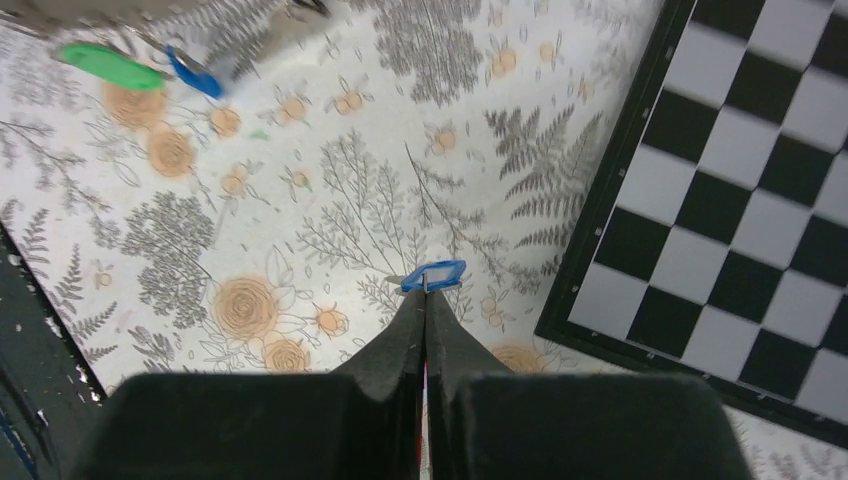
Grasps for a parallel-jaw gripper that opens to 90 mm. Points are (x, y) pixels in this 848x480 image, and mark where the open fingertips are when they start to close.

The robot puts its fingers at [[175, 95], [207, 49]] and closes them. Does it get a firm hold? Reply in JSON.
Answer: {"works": true}

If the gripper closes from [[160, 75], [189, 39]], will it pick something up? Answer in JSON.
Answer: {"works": true}

